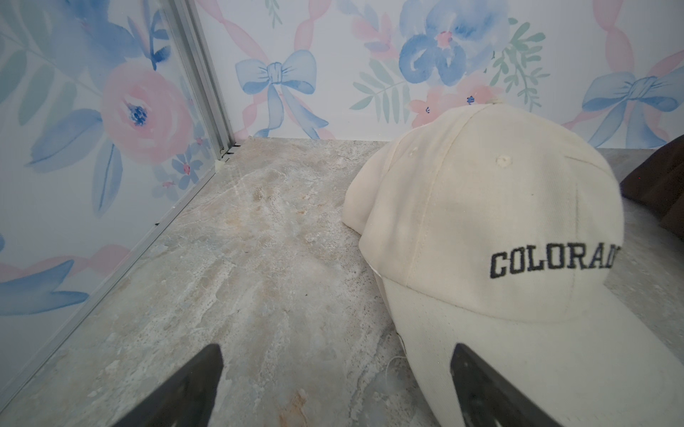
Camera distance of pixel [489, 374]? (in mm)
74 mm

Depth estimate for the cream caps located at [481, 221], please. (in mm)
145 mm

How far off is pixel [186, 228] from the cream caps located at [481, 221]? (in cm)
29.6 cm

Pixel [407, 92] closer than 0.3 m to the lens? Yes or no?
No

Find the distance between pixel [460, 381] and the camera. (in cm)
8.8 cm

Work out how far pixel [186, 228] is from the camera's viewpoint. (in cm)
28.0 cm

